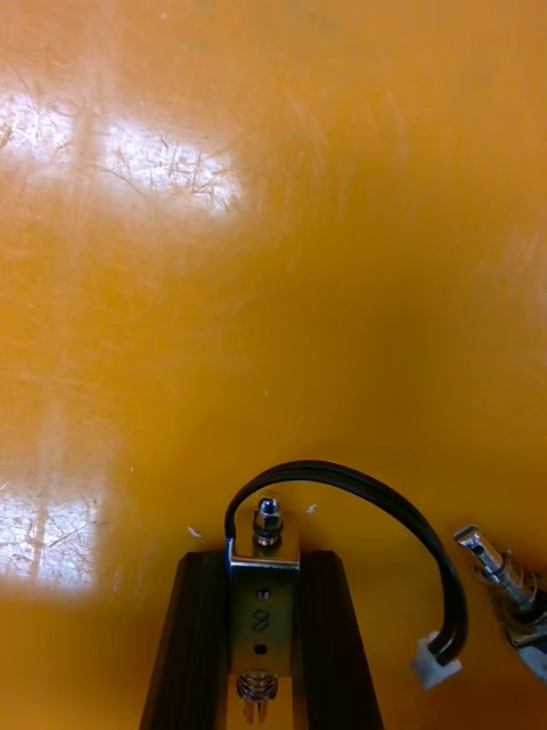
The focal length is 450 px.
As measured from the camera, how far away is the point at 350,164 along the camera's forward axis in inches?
3.16

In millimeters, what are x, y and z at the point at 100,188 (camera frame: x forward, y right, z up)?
(81, -30, 30)

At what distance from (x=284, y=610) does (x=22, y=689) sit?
0.076 m

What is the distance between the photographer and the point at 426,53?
0.248 ft

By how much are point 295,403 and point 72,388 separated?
0.150ft

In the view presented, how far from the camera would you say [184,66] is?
7.6cm

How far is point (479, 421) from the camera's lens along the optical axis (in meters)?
0.093

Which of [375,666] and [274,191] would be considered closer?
[274,191]

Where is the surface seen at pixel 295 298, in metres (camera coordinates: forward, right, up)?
(0.086, 0.006, 0.011)

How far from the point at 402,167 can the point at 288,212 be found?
0.072ft

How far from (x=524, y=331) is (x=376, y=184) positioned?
0.042 metres

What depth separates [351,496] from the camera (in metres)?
0.098

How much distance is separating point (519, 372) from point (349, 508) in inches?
1.79

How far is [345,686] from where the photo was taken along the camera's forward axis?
6.8 cm

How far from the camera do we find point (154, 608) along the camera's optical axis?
106 millimetres

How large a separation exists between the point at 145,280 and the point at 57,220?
0.063 feet

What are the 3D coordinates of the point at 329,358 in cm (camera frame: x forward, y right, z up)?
(9.0, 1.3, -0.1)

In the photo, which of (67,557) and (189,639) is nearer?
(189,639)

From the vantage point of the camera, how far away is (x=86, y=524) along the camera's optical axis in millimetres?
100

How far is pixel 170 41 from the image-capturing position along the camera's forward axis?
7.5cm

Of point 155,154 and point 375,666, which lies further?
point 375,666
